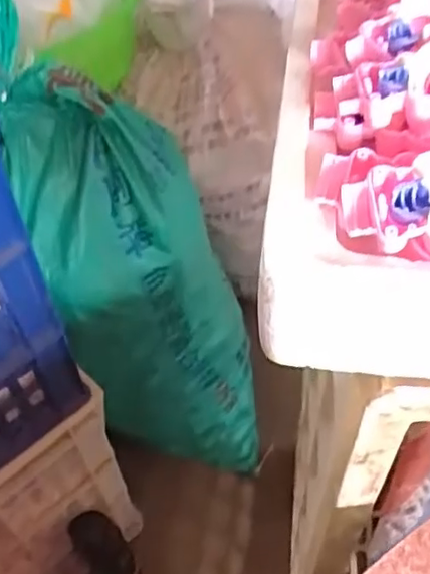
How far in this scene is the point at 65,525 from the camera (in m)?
0.921

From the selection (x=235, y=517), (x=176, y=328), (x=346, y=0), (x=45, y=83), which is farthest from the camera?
(x=235, y=517)

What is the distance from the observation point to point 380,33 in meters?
0.332

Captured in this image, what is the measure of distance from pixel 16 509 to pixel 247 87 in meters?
0.665

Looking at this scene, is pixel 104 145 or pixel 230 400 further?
pixel 230 400

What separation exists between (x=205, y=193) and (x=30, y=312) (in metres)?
0.470

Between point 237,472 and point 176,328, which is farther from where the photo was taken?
point 237,472

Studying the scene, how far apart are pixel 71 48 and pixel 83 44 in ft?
0.059

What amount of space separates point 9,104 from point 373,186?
0.580m

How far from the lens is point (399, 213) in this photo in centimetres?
25.7

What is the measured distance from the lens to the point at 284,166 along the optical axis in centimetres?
29.3

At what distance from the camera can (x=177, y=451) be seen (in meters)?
1.115

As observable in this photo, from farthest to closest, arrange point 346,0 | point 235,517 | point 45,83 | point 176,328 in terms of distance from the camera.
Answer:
1. point 235,517
2. point 176,328
3. point 45,83
4. point 346,0

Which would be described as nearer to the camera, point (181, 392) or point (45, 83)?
point (45, 83)

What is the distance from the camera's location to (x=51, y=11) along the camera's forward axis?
883 mm

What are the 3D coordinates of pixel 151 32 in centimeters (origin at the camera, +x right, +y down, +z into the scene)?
(-9.3, -38.0, 100.6)

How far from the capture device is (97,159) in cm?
74.0

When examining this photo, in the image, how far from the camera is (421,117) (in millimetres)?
297

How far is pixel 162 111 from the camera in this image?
1.012 m

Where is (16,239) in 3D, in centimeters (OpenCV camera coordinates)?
(-17.1, -3.9, 56.9)

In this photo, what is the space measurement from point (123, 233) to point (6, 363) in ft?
0.699

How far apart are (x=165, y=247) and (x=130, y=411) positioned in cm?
32.7

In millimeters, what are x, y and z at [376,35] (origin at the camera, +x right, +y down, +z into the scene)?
(84, -128, 332)
